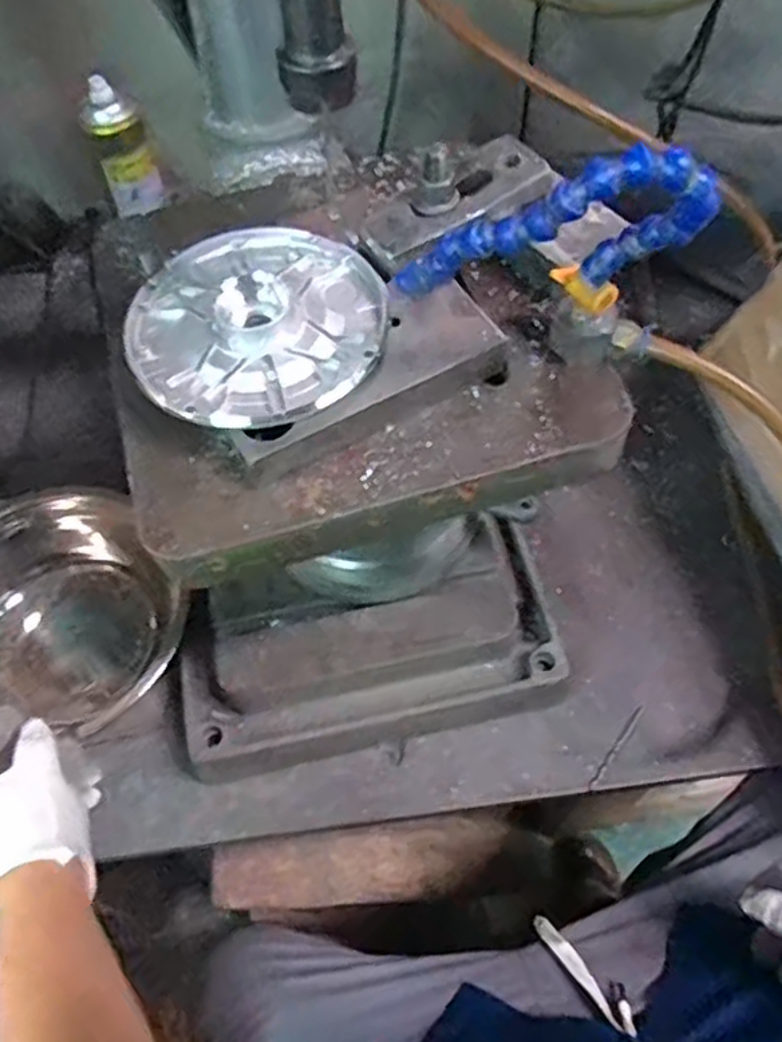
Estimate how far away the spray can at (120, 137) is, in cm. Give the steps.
Endpoints: (93, 74), (149, 214)
True size ≈ 16.1 cm
Size in pixels = √((149 - 93)² + (214 - 74)²) = 151 px
Focal length ≈ 810 px
Depth = focal length × true size / size in pixels = 810 × 16.1 / 151 = 86.4 cm
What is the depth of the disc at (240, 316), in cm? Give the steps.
Endpoints: (124, 327), (388, 327)
True size ≈ 14.1 cm
Size in pixels = 388 - 124 = 264 px
Depth = focal length × true size / size in pixels = 810 × 14.1 / 264 = 43.3 cm
